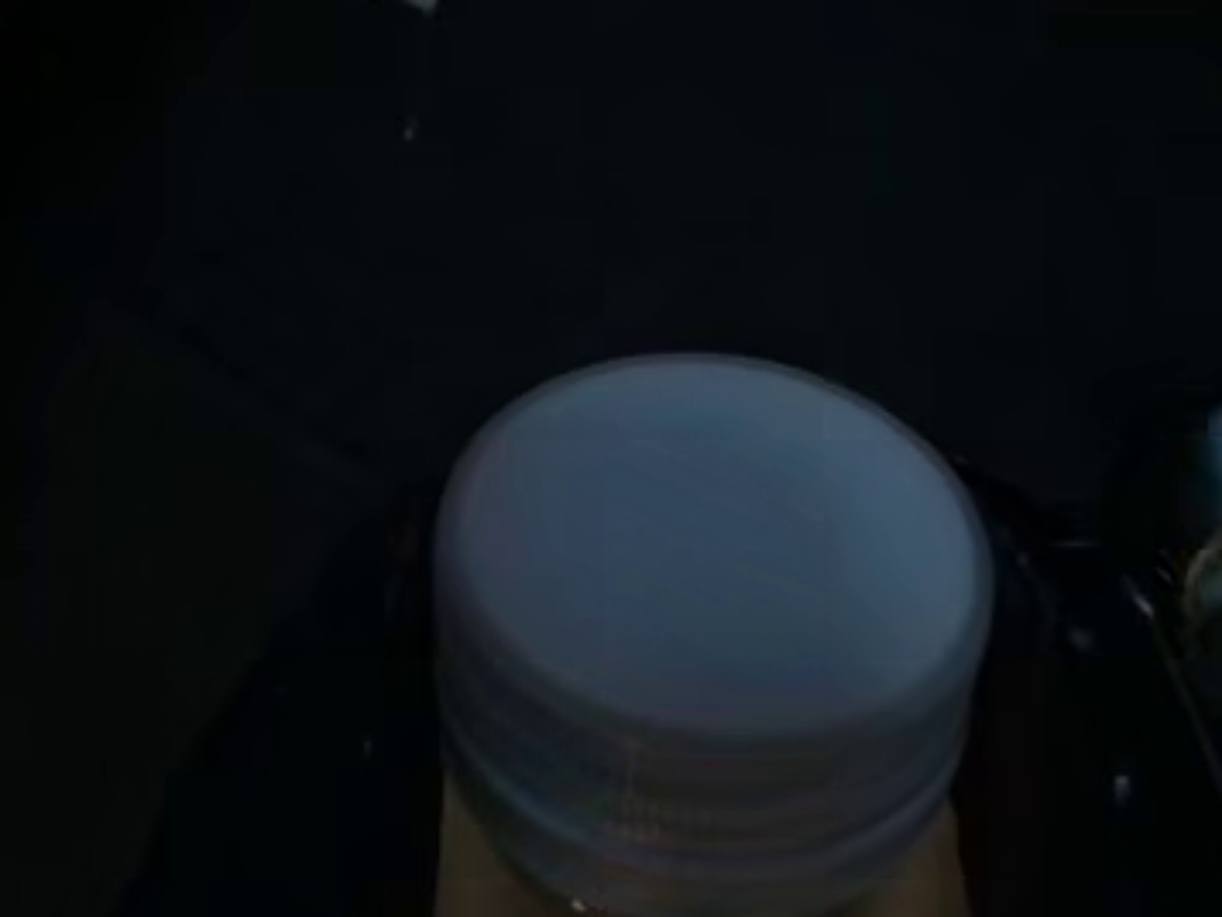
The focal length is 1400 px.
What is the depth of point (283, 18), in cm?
54.6
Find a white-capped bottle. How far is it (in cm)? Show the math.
Position in the image: (712, 657)
Edge pixels: (451, 775), (948, 808)
Span in pixels = √((948 − 451)² + (808 − 775)²) = 498 px
Actual span ≈ 2.9 cm
Depth = focal length × actual span / span in pixels = 1400 × 2.9 / 498 = 8.2 cm
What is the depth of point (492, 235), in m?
0.540
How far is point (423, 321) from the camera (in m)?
0.548
